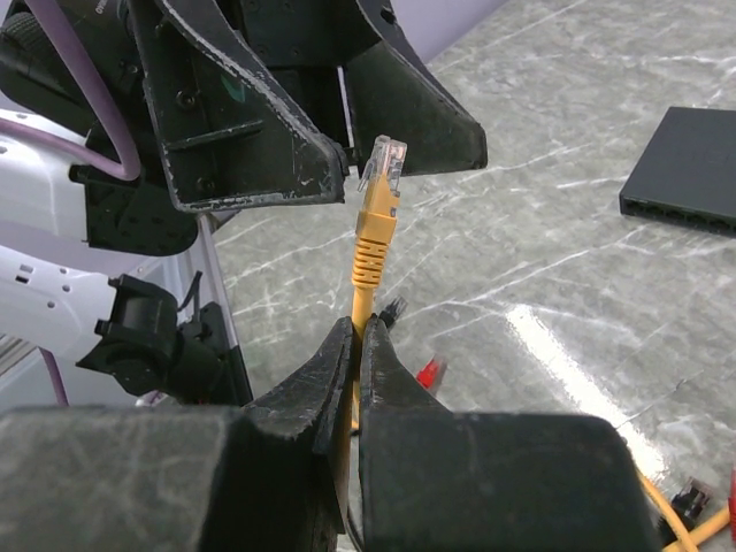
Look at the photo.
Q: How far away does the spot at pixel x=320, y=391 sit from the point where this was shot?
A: Around 3.4 inches.
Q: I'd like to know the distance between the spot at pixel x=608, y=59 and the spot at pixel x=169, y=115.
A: About 19.1 inches.
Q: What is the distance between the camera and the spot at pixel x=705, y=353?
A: I'd estimate 11.8 inches.
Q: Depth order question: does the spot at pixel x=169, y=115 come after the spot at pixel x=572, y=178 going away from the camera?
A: no
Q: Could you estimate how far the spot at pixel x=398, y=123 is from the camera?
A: Somewhere near 6.8 inches.
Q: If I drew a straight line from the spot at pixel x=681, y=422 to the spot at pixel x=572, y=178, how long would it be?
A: Best guess: 9.0 inches.
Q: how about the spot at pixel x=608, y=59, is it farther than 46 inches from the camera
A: no
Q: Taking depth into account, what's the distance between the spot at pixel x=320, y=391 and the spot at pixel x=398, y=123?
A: It comes to 4.7 inches.
